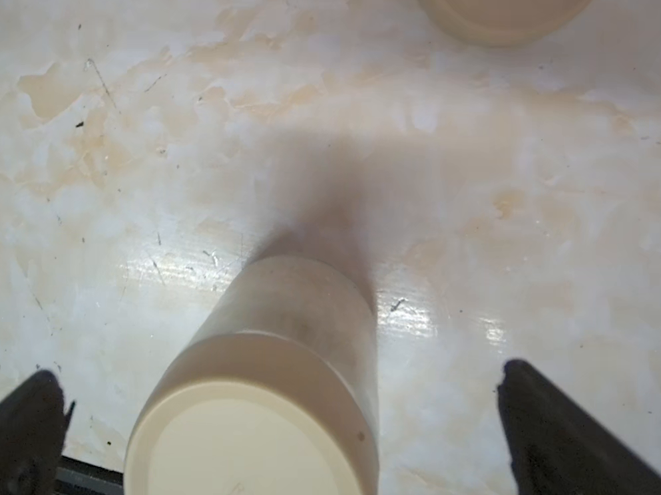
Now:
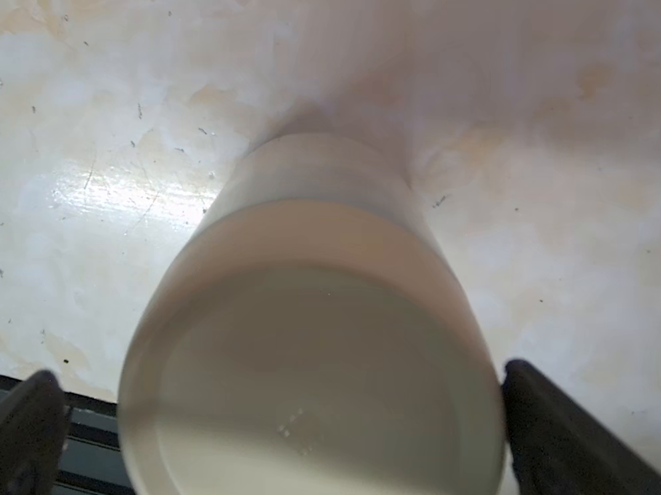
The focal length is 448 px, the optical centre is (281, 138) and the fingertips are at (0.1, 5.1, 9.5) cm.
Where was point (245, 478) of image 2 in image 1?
out of view
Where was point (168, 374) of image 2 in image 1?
[155, 458]
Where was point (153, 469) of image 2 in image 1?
out of view
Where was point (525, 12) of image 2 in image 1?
[444, 153]
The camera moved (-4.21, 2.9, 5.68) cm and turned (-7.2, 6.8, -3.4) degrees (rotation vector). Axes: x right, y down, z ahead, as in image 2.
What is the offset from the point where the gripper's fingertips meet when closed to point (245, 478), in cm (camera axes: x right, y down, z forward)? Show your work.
Match in image 1: out of view, so can't triangulate
Depth ~ 9.1 cm
Right of the camera ~ -0.7 cm
Down from the camera ~ 6.5 cm
Offset = (right, down, depth) - fingertips = (-0.7, 6.5, 9.1) - (0.1, 5.1, 9.5) = (-0.8, 1.4, -0.4) cm
Between the fingers? maybe
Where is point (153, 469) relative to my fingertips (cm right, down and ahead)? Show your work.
Match in image 1: out of view, so can't triangulate
Depth ~ 9.3 cm
Right of the camera ~ -2.7 cm
Down from the camera ~ 6.4 cm
Offset = (right, down, depth) - fingertips = (-2.7, 6.4, 9.3) - (0.1, 5.1, 9.5) = (-2.8, 1.3, -0.2) cm
Between the fingers? maybe
